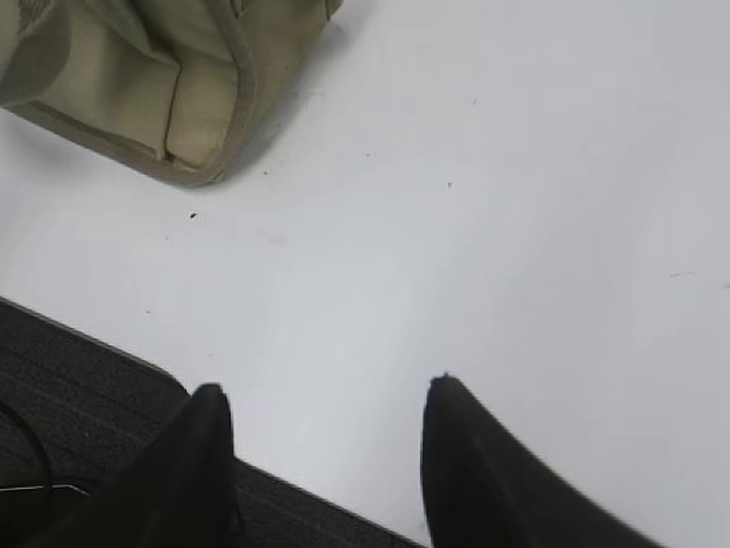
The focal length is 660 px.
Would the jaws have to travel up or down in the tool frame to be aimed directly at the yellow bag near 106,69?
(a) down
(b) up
(b)
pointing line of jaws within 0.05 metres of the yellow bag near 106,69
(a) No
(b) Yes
(a)
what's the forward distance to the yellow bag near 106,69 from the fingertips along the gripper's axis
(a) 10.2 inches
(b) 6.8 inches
(a)
